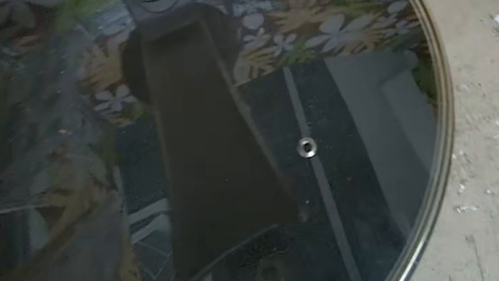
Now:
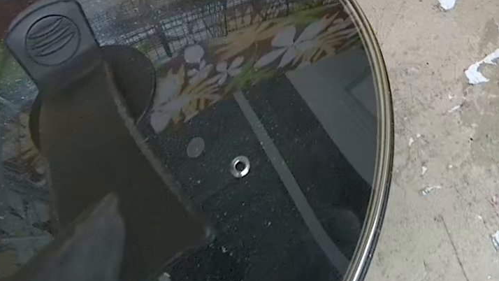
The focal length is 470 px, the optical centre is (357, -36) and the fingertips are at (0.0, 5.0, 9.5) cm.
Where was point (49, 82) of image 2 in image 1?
[149, 26]
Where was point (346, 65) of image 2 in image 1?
[382, 63]
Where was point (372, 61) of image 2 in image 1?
[438, 74]
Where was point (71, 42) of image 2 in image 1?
out of view
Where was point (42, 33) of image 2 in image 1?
out of view
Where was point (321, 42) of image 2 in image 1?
[363, 37]
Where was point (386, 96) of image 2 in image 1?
[446, 112]
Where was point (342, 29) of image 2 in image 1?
[383, 27]
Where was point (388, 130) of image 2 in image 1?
[445, 145]
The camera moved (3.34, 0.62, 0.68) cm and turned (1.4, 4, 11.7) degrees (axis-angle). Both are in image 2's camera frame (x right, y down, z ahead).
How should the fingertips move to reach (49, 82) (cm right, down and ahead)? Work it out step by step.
Same point in image 1: (149, 26)
Lens distortion: small
Corrected for the turn = (149, 26) rotated by (-1.4, -4, -11.7) degrees = (127, 86)
Parallax in x = 127 - 49 = 78 px
Pixels from centre = 127 - 357 = -230 px
Depth = (focal length * move right - pixels from centre * move ahead) / parallax = (470 * 3.34 - (-230) * 0.68) / 78 = (1569.8 - (-156.4)) / 78 = 1726.2 / 78 = 22.1 cm
Right of the camera ~ -14.5 cm
Down from the camera ~ 5.2 cm
From the fingertips = (right, down, depth) - fingertips = (-14.5, 5.2, 22.1) - (0.0, 5.0, 9.5) = (-14.5, 0.2, 12.6) cm
Between the fingers? no
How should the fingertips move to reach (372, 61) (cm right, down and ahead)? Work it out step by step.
Same point in image 1: (438, 74)
Lens distortion: small
Corrected for the turn = (438, 74) rotated by (-1.4, -4, -11.7) degrees = (427, 69)
Parallax in x = 427 - 372 = 55 px
Pixels from centre = 427 - 357 = 70 px
Depth = (focal length * move right - pixels from centre * move ahead) / parallax = (470 * 3.34 - 70 * 0.68) / 55 = (1569.8 - 47.6) / 55 = 1522.2 / 55 = 27.7 cm
Right of the camera ~ 0.9 cm
Down from the camera ~ 5.4 cm
From the fingertips = (right, down, depth) - fingertips = (0.9, 5.4, 27.7) - (0.0, 5.0, 9.5) = (0.9, 0.4, 18.2) cm
Between the fingers? no
